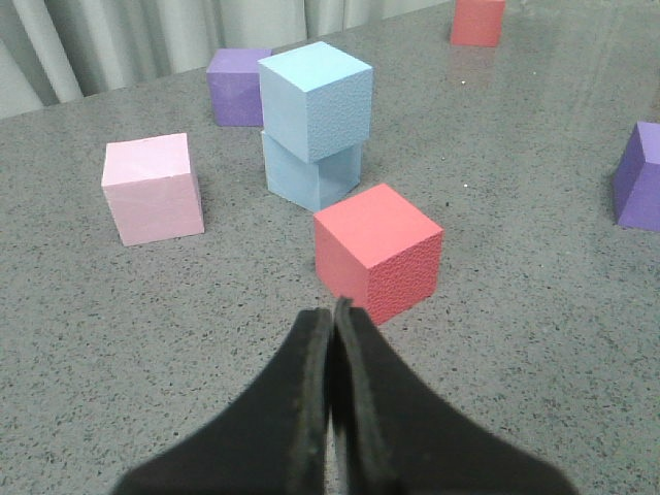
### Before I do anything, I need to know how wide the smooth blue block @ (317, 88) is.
8.2 cm.

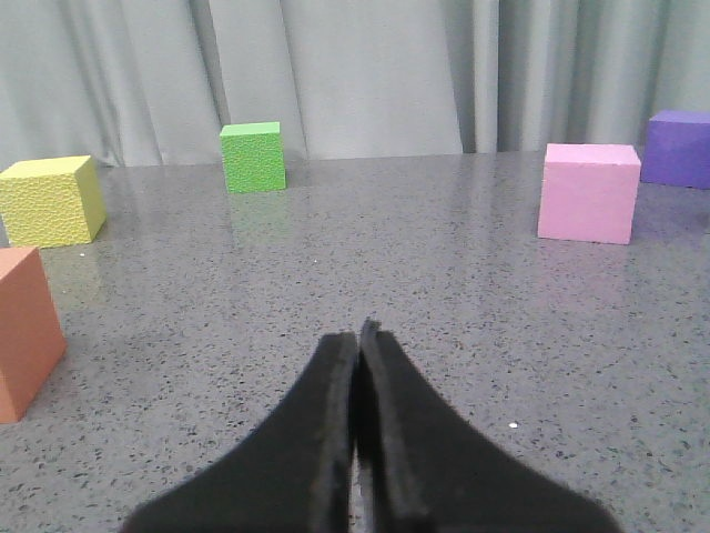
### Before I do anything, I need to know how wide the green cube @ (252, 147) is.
5.9 cm.

